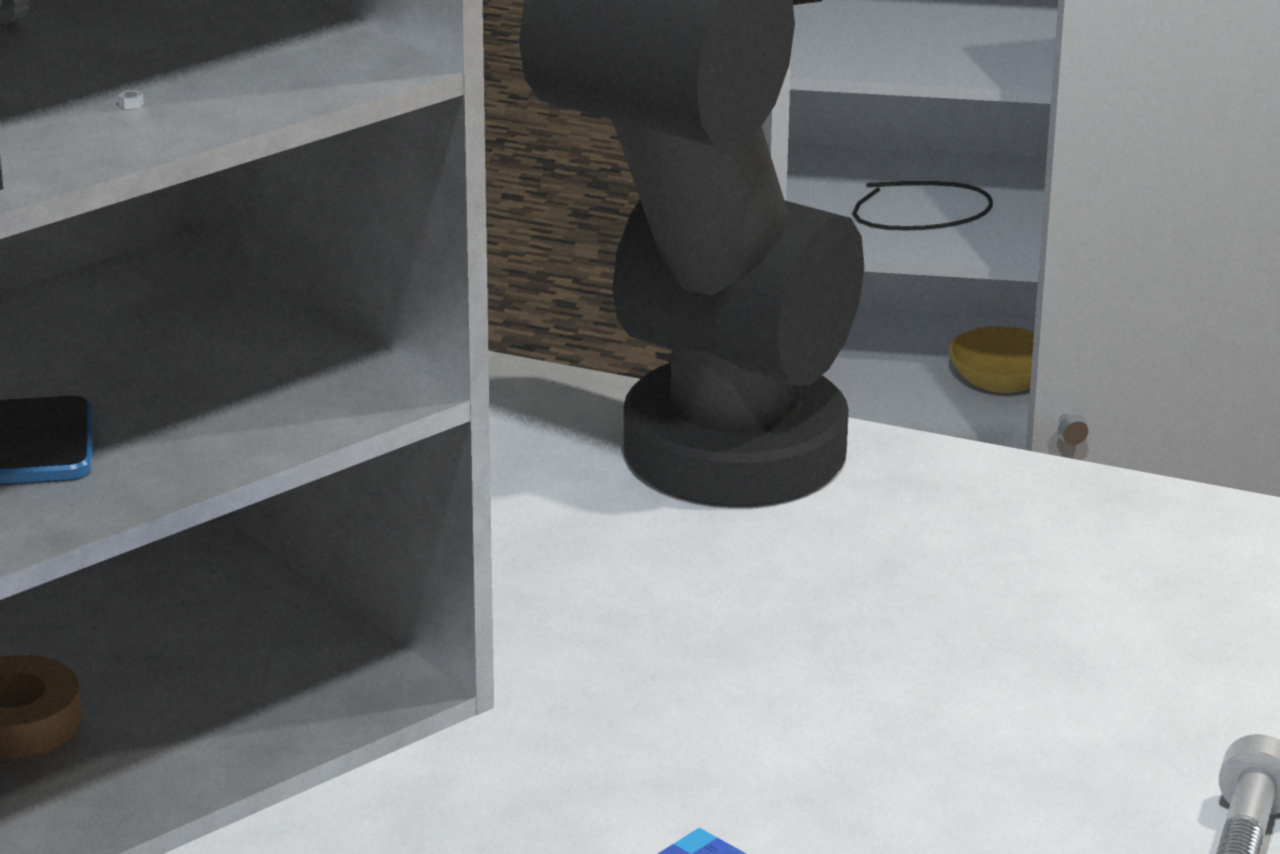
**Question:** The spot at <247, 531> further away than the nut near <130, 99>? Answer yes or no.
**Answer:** Yes

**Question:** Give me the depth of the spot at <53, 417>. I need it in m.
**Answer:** Looks like 1.59 metres.

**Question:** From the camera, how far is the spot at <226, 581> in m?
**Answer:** It's about 1.80 metres away.

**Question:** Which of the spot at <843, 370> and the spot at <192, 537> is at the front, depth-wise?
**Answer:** The nearer one is the spot at <192, 537>.

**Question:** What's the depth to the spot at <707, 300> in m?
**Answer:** Depth: 1.85 metres.

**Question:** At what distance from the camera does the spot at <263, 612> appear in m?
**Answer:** About 1.78 metres.

